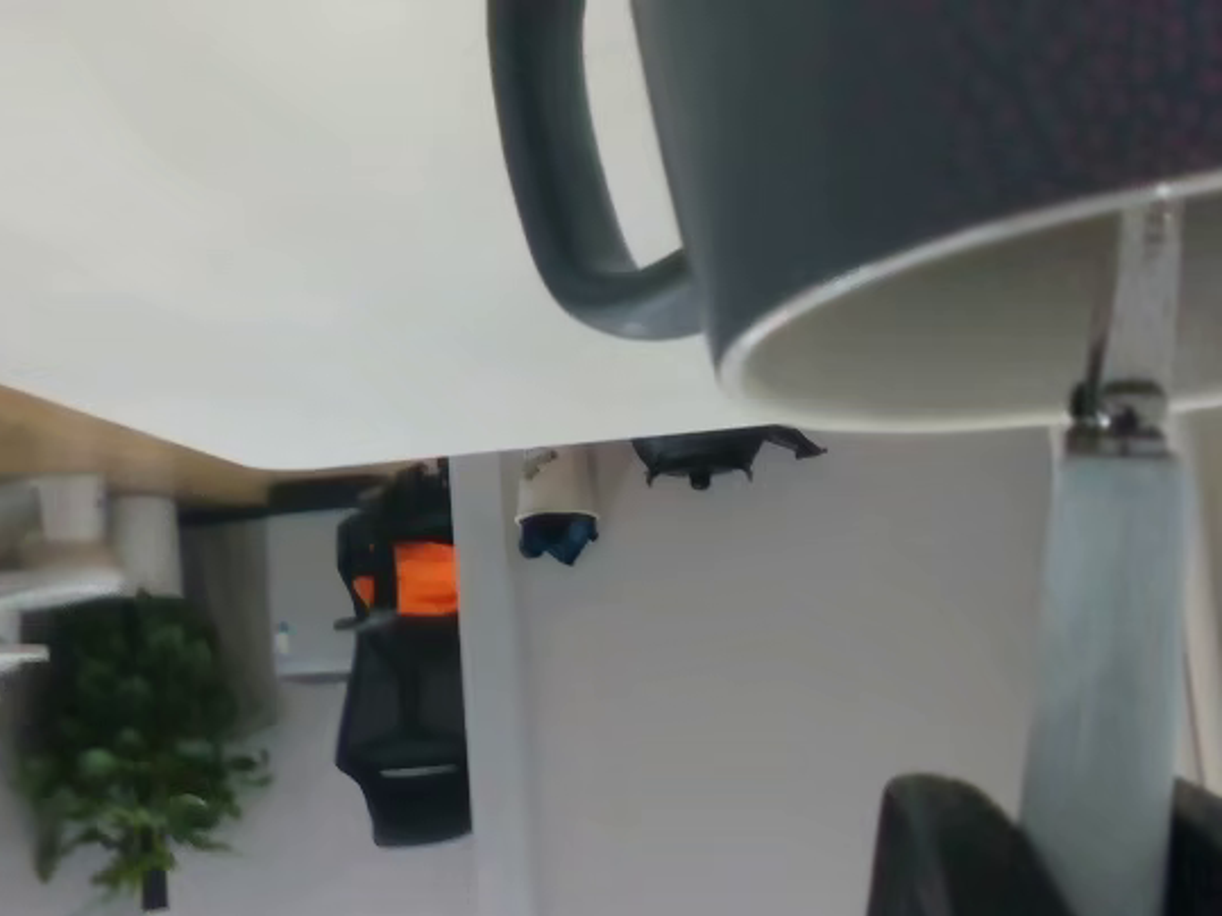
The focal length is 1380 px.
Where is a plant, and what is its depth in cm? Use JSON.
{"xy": [137, 765], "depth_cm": 514.9}
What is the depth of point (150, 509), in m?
5.126
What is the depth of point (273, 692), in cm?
511.5
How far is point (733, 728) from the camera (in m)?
1.560
